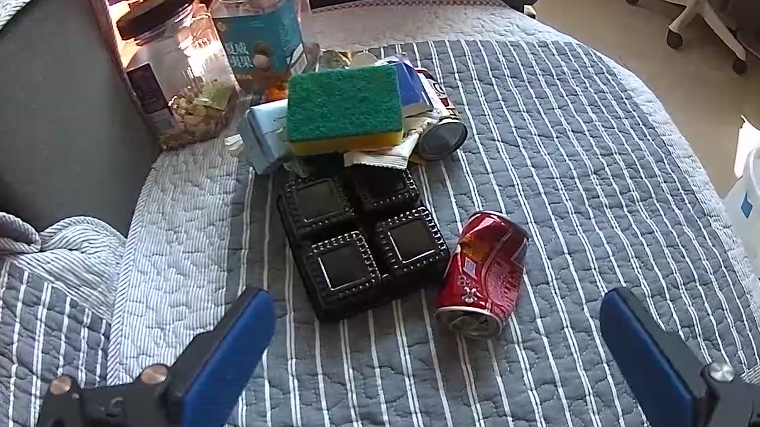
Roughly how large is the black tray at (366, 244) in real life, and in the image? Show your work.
True size ≈ 10.7 cm
Opposite edges: (338, 169), (389, 301)
Size in pixels = √((389 − 338)² + (301 − 169)²) = 142 px
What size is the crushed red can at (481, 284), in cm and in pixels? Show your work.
True size ≈ 9.2 cm
Opposite edges: (465, 336), (504, 216)
Size in pixels = √((504 − 465)² + (336 − 216)²) = 126 px
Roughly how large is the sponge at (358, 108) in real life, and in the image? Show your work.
True size ≈ 8.6 cm
Opposite edges: (287, 115), (400, 105)
Size in pixels = √((400 − 287)² + (115 − 105)²) = 113 px
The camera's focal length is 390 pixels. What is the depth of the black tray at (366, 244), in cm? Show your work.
Distance from the camera = focal length × true size ÷ size in pixels = 390 × 10.7 ÷ 142 = 29.4 cm
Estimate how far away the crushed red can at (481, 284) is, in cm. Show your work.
Distance from the camera = focal length × true size ÷ size in pixels = 390 × 9.2 ÷ 126 = 28.5 cm
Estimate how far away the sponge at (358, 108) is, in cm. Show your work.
Distance from the camera = focal length × true size ÷ size in pixels = 390 × 8.6 ÷ 113 = 29.7 cm
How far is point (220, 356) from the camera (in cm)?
7.6
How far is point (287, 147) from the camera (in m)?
0.286
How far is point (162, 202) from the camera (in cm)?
32.7
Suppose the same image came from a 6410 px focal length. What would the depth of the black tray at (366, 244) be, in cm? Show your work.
Distance from the camera = focal length × true size ÷ size in pixels = 6410 × 10.7 ÷ 142 = 483.0 cm
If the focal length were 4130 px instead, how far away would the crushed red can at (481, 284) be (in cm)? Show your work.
Distance from the camera = focal length × true size ÷ size in pixels = 4130 × 9.2 ÷ 126 = 301.6 cm
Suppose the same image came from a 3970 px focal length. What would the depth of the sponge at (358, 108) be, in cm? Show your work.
Distance from the camera = focal length × true size ÷ size in pixels = 3970 × 8.6 ÷ 113 = 302.1 cm
